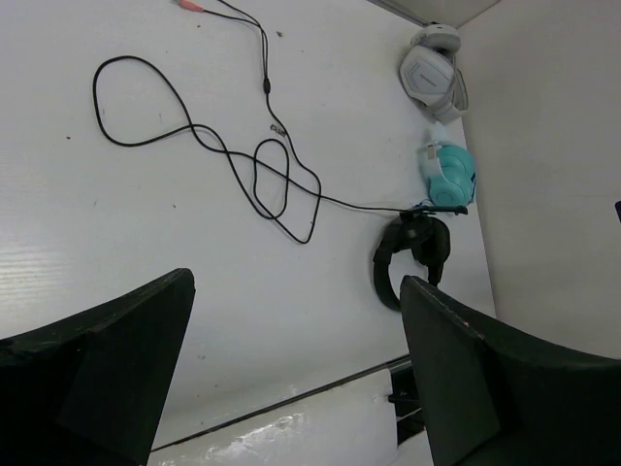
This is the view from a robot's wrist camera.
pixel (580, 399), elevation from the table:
43.3 centimetres.
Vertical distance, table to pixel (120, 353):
35.1 centimetres.
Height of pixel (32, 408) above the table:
37.3 centimetres.
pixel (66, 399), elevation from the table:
36.6 centimetres.
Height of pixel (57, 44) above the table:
0.0 centimetres.
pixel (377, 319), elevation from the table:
0.0 centimetres.
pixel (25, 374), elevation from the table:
37.6 centimetres.
